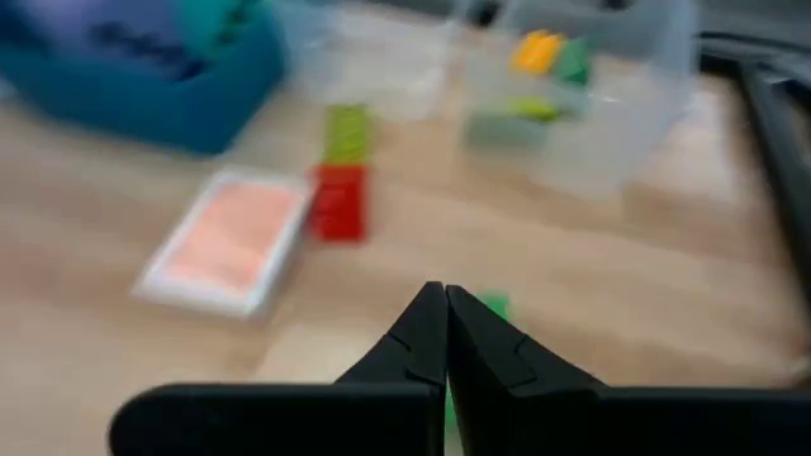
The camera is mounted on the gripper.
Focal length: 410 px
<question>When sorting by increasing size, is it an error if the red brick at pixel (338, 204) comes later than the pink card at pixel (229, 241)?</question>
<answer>yes</answer>
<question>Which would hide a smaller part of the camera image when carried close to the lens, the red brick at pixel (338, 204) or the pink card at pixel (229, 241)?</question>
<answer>the red brick</answer>
